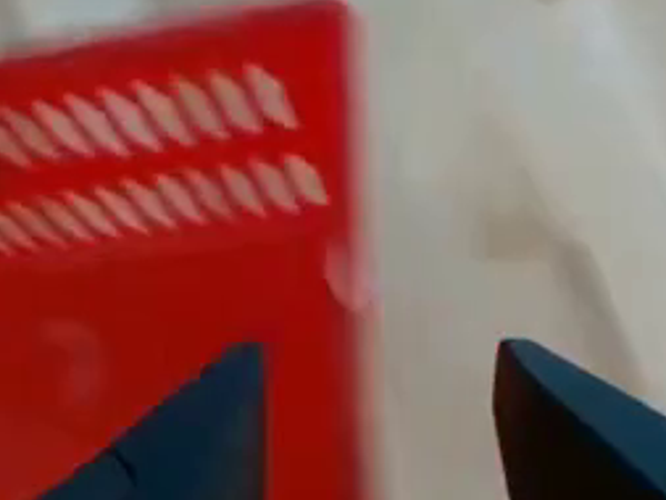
Input: camera to the spot at (585, 346) distance pls
Output: The spot at (585, 346) is at a depth of 30.0 cm.
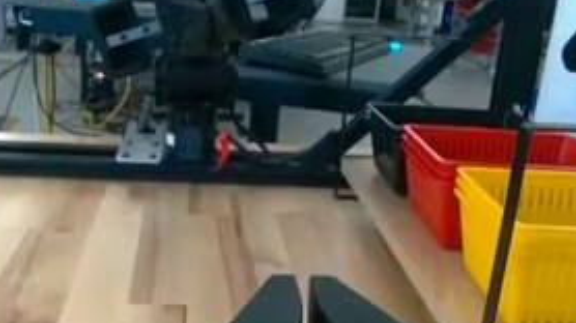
Input: camera to the spot at (150, 160) distance pls
Output: The spot at (150, 160) is at a depth of 59.9 cm.
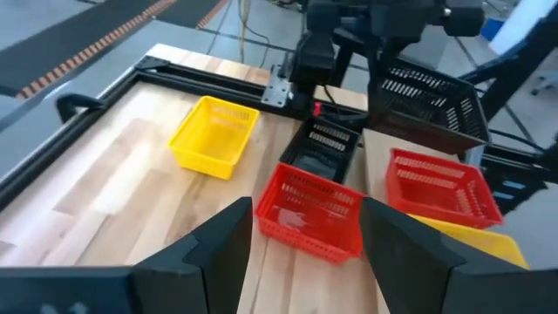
Input: camera to the spot at (216, 242) distance pls
Output: The spot at (216, 242) is at a depth of 6.8 cm.
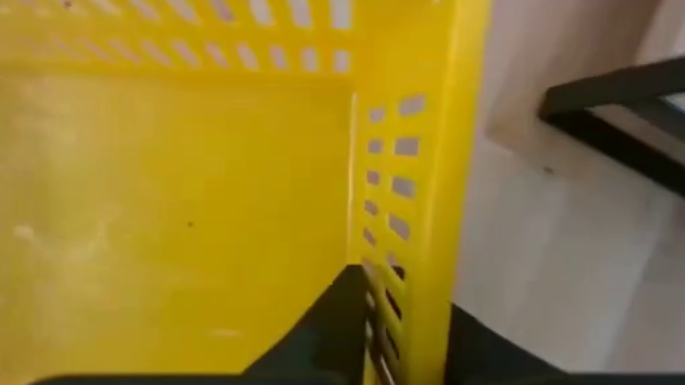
Input: camera to the spot at (469, 100) distance pls
Output: The spot at (469, 100) is at a depth of 6.6 cm.
